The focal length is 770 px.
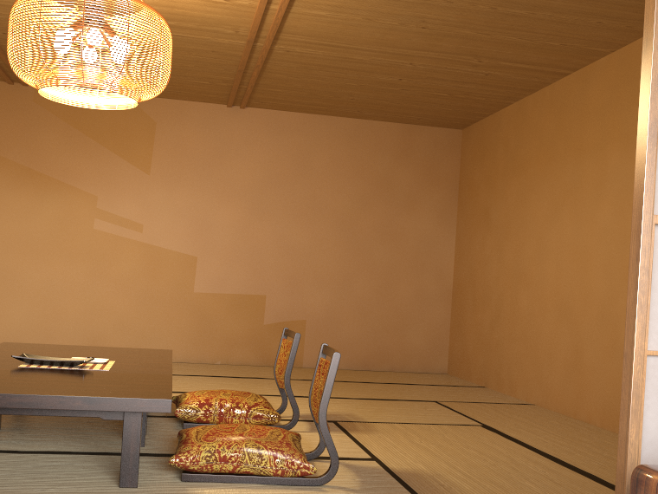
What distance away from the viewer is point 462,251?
766 centimetres

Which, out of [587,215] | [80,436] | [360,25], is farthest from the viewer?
[587,215]

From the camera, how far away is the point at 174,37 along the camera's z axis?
5.50 meters

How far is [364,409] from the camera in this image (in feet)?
16.8

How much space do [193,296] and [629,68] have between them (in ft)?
14.1

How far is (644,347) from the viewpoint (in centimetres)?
169

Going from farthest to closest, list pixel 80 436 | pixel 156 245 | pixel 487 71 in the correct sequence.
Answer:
pixel 156 245 > pixel 487 71 > pixel 80 436

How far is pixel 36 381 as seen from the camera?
3020 millimetres

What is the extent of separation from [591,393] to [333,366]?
2.74m

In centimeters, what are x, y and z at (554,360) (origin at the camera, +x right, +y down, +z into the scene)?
(167, 84, 567)

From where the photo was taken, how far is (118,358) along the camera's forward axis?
406cm

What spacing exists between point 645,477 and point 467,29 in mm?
4108

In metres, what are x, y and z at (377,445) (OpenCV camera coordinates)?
(0.25, 1.03, 3.94)

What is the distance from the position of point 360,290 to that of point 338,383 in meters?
1.43

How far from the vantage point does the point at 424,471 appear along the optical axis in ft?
11.3

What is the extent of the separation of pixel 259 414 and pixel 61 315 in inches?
145

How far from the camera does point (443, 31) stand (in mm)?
5046

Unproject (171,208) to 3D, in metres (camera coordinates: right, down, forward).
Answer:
(-1.50, -0.37, 7.33)

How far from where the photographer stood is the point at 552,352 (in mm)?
5706

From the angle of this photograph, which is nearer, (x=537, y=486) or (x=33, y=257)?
(x=537, y=486)

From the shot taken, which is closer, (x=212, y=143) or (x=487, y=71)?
(x=487, y=71)

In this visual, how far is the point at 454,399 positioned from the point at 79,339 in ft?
11.6

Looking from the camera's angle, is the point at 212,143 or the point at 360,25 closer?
the point at 360,25
